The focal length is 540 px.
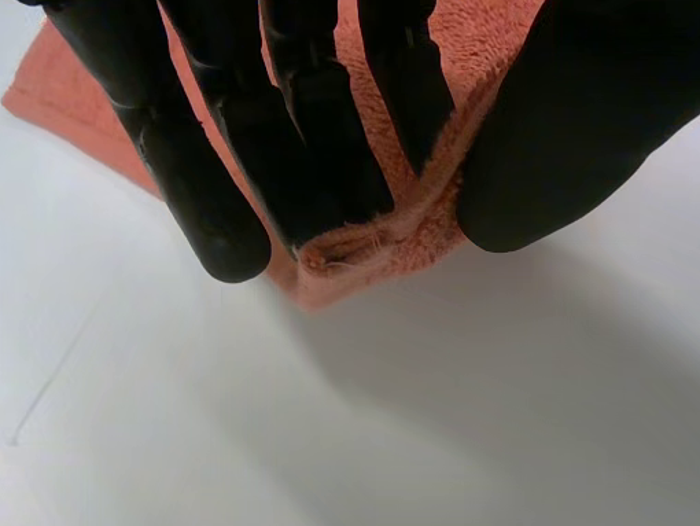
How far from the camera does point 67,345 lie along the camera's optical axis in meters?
0.324

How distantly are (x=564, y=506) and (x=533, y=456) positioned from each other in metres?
0.022

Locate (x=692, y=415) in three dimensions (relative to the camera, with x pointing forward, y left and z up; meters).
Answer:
(0.208, -0.138, -0.061)

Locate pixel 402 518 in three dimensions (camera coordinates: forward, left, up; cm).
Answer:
(23.5, -2.4, -11.3)

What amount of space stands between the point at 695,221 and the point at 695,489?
111mm

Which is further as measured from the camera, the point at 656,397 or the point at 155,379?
the point at 155,379

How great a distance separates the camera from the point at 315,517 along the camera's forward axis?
24.9 cm

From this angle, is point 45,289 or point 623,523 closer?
point 623,523

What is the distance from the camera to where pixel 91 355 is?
1.039ft

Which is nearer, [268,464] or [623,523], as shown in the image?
[623,523]

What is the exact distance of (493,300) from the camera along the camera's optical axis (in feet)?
0.805

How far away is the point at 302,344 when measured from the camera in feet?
0.899

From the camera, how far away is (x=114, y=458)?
29.7cm

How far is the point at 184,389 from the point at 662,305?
0.238 meters

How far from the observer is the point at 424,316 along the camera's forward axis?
0.255 metres

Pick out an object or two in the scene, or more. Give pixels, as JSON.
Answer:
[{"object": "towel", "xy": [350, 261]}]

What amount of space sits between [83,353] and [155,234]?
0.081m

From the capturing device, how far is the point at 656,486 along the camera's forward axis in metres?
0.206
